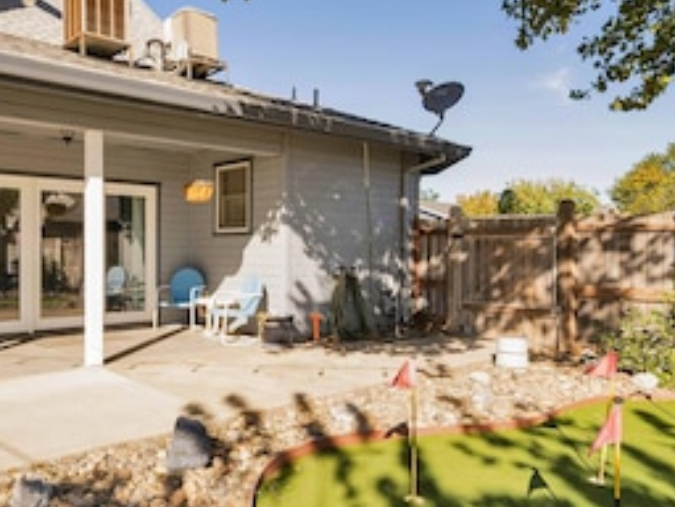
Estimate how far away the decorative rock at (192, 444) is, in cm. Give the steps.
Opposite edges: (184, 415), (184, 472)
Actual span: about 33.9 cm
Span in the image = 472 - 415 = 57 px
Focal length: about 620 px
Distance from the camera = focal length * actual span / span in the image = 620 * 33.9 / 57 = 368.7 cm
